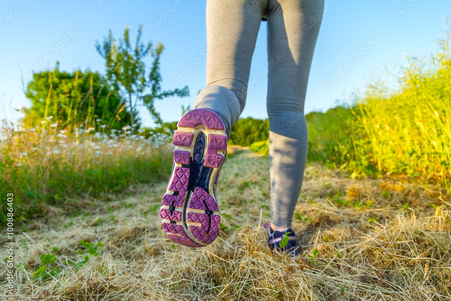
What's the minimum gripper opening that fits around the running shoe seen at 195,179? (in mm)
The physical width of the running shoe seen at 195,179 comes out to 90 mm.

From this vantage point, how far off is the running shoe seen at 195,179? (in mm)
In this image, the depth of the running shoe seen at 195,179 is roughly 572 mm.

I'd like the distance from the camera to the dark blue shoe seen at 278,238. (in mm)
From where the picture was taken, the dark blue shoe seen at 278,238 is about 758 mm away.

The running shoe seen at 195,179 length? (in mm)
The actual length of the running shoe seen at 195,179 is close to 268 mm.

